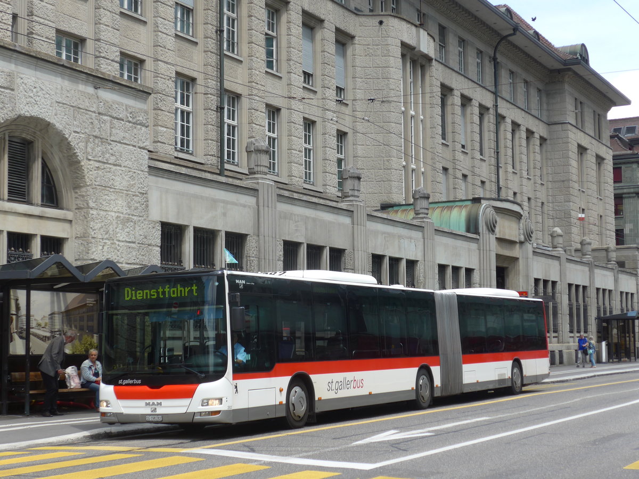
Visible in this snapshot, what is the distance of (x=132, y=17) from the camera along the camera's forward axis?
27031 mm

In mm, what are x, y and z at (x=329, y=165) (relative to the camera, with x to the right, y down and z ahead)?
(396, -2967, 36312)

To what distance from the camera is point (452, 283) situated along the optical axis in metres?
38.6

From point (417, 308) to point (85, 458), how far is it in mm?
10678

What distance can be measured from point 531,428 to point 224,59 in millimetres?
19571

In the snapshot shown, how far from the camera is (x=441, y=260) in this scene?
122 ft

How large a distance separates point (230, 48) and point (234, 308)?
19042mm

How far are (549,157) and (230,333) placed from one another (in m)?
49.5

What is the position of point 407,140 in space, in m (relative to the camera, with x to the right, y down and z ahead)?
(4.05, -4.57, 41.75)

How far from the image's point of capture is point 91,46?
989 inches

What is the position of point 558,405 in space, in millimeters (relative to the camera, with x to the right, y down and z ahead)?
(5460, 3784, 20594)

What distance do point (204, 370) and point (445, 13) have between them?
3590 cm

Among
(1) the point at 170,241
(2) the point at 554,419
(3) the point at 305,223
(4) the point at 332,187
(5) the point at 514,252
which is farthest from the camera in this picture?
(5) the point at 514,252

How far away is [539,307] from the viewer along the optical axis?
2798 cm

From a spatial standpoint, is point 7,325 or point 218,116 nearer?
point 7,325

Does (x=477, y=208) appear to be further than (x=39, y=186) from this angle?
Yes

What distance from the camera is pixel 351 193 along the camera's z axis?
31250mm

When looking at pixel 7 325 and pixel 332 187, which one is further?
pixel 332 187

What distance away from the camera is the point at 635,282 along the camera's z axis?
66.4m

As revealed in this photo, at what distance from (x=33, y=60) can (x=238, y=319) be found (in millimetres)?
8233

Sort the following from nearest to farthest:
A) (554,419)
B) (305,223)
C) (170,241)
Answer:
(554,419)
(170,241)
(305,223)

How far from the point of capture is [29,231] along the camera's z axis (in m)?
19.0

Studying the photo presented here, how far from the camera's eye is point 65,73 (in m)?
19.4
